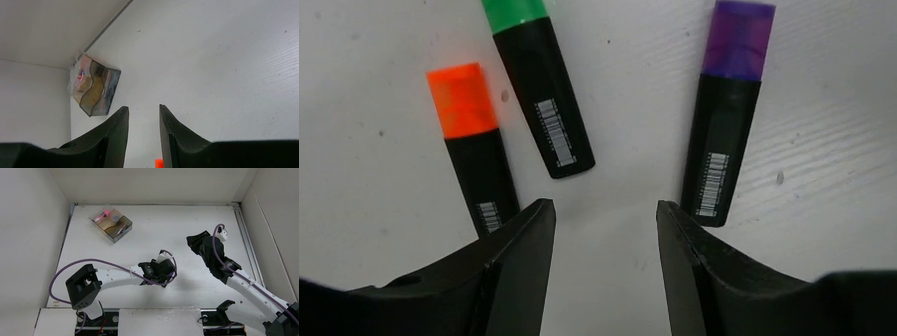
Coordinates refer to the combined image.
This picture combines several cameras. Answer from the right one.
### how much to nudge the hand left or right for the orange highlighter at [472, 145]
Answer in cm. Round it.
Close to 6 cm to the left.

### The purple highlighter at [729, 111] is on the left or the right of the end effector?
I'm going with right.

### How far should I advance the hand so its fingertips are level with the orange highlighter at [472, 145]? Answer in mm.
43 mm ahead.

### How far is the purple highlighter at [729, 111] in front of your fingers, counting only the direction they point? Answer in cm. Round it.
About 5 cm.

